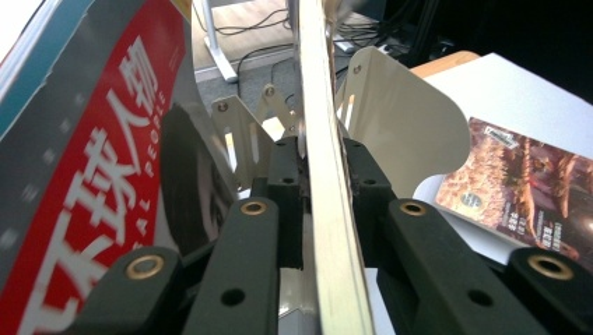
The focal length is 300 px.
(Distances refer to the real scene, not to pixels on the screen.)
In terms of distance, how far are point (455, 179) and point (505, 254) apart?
0.323ft

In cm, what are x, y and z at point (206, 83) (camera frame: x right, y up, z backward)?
(-48.3, 45.8, -165.2)

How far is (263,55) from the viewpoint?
185.8 centimetres

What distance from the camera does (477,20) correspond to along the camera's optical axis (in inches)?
56.87

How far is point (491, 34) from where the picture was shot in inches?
55.53

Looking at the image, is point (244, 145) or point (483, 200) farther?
point (483, 200)

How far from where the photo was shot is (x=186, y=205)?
16.0cm

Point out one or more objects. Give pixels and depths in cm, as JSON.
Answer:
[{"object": "red cover", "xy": [105, 189], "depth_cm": 9.4}]

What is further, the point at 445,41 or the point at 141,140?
the point at 445,41

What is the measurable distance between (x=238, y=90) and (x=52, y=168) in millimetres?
1610

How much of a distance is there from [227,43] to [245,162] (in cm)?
185.7

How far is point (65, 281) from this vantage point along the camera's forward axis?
0.071 m

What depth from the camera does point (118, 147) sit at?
10.6cm

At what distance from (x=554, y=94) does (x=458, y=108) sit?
45.9 centimetres

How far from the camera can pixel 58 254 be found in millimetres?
70

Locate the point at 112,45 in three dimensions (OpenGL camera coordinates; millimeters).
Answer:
(-69, 46, -113)

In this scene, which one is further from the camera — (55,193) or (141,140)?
(141,140)

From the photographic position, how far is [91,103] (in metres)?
0.095
